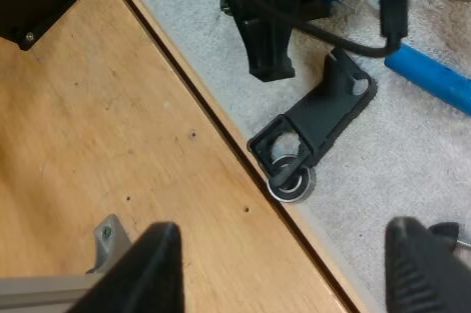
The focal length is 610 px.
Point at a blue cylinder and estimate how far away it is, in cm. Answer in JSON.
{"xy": [457, 90], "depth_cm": 35.7}
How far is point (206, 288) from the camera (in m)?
0.410
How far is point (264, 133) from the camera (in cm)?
40.2
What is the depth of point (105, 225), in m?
0.449
